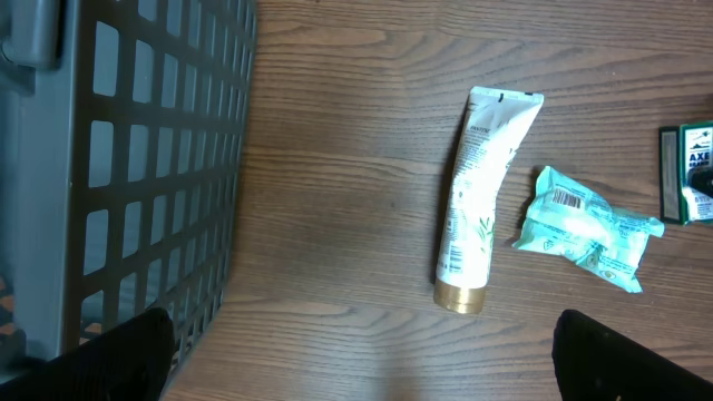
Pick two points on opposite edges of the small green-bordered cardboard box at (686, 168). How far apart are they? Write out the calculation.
True size: about 9.3 cm
Endpoints: (686, 125), (686, 223)
Apparent size = 223 - 125 = 98 px
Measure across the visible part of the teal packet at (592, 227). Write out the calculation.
True size: about 6.5 cm
Endpoints: (578, 265), (603, 199)
Apparent size = sqrt((603 - 578)^2 + (265 - 199)^2) = 71 px
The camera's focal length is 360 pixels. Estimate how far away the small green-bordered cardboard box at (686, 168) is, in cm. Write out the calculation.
Distance = focal length * true size / apparent size = 360 * 9.3 / 98 = 34.2 cm
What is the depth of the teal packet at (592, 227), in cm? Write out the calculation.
Distance = focal length * true size / apparent size = 360 * 6.5 / 71 = 33.0 cm
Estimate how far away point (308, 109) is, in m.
0.364
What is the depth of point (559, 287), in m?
0.375
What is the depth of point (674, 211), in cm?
34.9
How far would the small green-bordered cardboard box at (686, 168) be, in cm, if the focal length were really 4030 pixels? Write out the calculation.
Distance = focal length * true size / apparent size = 4030 * 9.3 / 98 = 382.4 cm
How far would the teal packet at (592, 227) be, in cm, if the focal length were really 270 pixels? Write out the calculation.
Distance = focal length * true size / apparent size = 270 * 6.5 / 71 = 24.7 cm
